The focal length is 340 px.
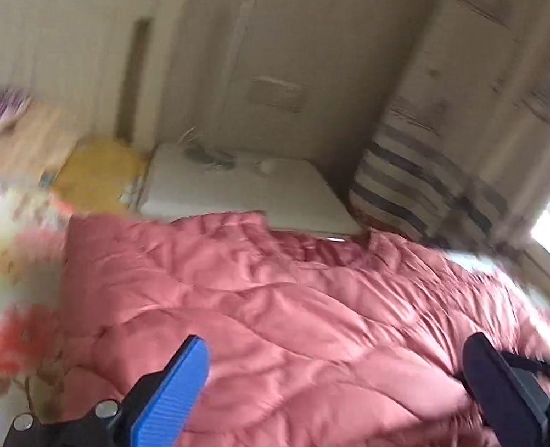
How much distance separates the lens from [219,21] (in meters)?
0.832

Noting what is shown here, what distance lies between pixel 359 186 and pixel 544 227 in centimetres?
52.4

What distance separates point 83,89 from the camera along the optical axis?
2.645ft

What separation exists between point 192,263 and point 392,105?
80.2 centimetres

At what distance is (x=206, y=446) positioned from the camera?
0.491ft

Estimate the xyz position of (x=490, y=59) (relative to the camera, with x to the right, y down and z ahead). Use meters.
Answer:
(0.519, -0.433, 0.654)

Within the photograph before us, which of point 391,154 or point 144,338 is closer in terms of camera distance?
point 144,338

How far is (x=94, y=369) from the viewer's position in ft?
0.527

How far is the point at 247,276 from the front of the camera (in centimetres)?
25.8

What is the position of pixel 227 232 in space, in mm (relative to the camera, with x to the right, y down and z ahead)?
(-51, 9, 359)

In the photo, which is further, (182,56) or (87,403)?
(182,56)

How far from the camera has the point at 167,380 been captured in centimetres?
8.8

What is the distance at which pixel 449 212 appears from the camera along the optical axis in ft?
2.434

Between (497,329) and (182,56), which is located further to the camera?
(182,56)

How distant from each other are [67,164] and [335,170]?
2.867 ft

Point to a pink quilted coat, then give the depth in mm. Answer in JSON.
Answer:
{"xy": [314, 352], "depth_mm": 211}

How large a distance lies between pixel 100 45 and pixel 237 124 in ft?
1.642

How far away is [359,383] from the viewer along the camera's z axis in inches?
7.71

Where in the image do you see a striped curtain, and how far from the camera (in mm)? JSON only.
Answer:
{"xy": [447, 149], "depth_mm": 771}

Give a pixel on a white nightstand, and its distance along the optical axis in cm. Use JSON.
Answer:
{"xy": [237, 192], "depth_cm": 82.8}
